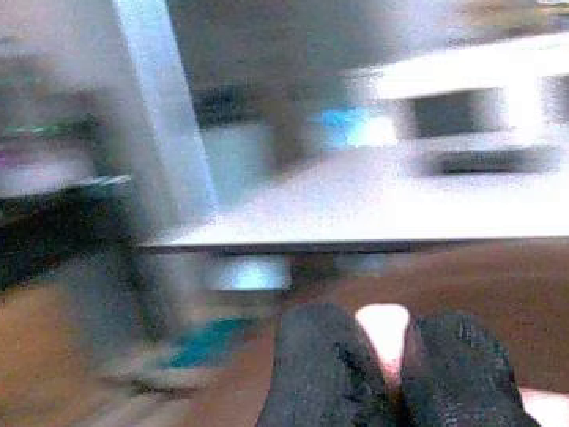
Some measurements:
What's the depth of the spot at pixel column 197, row 245 in this frame? -> 1003 mm.
Looking at this photo, what's the depth of the spot at pixel column 375, row 380? -> 73 mm.
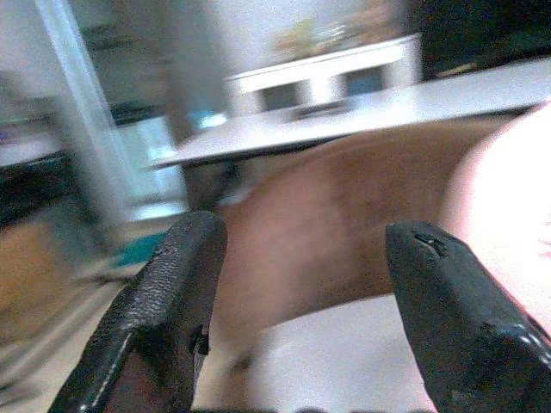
What's the depth of the spot at pixel column 408, row 116 in this frame? -> 886 mm.
Looking at this photo, what's the depth of the spot at pixel column 362, row 391? -> 436 mm.
